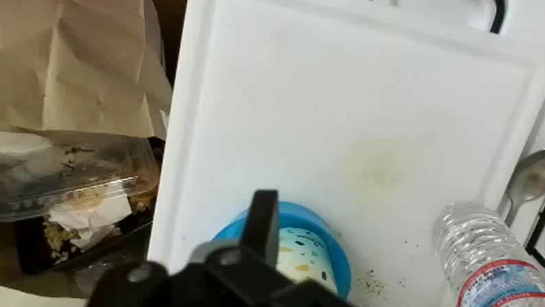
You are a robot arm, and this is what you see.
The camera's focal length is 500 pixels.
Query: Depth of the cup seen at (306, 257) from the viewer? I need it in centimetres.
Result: 37.4 centimetres.
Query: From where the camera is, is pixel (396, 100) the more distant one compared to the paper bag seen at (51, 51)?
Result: No.
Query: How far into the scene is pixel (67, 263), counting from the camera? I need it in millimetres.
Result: Close to 676 millimetres.
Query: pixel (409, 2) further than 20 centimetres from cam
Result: Yes.
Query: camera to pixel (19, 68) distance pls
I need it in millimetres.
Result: 565 millimetres.
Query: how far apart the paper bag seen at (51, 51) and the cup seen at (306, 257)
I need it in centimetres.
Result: roughly 40.2 centimetres
